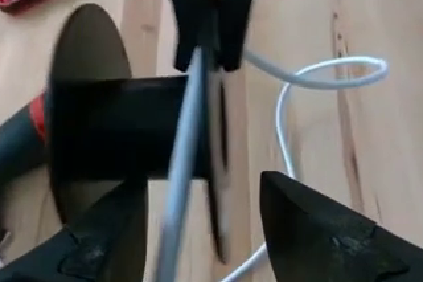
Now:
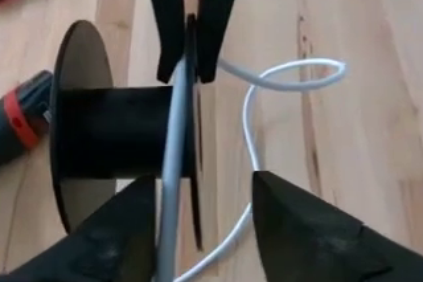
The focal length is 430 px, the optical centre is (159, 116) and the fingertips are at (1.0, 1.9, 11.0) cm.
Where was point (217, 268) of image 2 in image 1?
[251, 278]
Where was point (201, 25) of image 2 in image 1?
[223, 8]
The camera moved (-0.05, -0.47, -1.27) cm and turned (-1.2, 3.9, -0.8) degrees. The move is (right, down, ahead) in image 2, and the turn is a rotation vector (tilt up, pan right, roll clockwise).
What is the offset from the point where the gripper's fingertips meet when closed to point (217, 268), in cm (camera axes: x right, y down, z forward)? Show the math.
Match in image 1: (251, 278)
Lens distortion: small
With the camera's turn undone = (251, 278) rotated by (1.2, -3.9, 0.8) degrees = (218, 267)
Shift in x = 218 - 217 = 1 px, too small to triangulate
Depth ≈ 33.8 cm
Right of the camera = (x - centre x) × depth / focal length = (217 - 159) × 33.8 / 430 = 4.6 cm
Down from the camera = (y - centre y) × depth / focal length = (268 - 116) × 33.8 / 430 = 11.9 cm
Offset = (right, down, depth) - fingertips = (4.6, 11.9, 33.8) - (1.0, 1.9, 11.0) = (3.6, 10.0, 22.8) cm
Is that point where the fingertips would close? no
